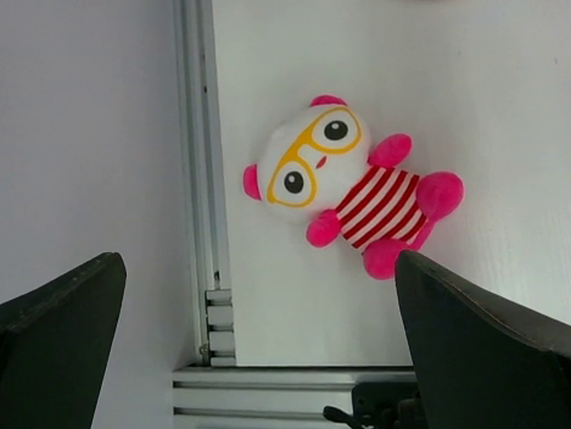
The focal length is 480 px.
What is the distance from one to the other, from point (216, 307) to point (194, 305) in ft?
0.120

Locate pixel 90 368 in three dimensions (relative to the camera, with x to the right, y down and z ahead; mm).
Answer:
(-50, 39, 119)

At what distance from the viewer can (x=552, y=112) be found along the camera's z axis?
1.473ft

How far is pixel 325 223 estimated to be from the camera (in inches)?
17.16

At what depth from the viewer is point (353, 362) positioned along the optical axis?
0.489 meters

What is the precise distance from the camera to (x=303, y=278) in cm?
51.3

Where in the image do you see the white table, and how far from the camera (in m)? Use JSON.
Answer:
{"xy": [541, 129], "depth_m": 0.451}

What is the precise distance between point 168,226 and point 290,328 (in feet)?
0.632

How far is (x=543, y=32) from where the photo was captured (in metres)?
0.456

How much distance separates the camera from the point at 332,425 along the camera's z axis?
0.489 metres

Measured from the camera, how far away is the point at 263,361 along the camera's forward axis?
1.707 ft

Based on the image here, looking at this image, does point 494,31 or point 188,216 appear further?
point 188,216

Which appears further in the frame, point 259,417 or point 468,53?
point 259,417

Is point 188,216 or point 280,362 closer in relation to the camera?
point 280,362

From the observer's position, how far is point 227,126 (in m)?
0.560

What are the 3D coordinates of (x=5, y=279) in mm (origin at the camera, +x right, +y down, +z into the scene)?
(-223, 52, 364)

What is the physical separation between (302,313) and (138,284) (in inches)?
7.17

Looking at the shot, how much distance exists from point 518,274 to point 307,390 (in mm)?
235
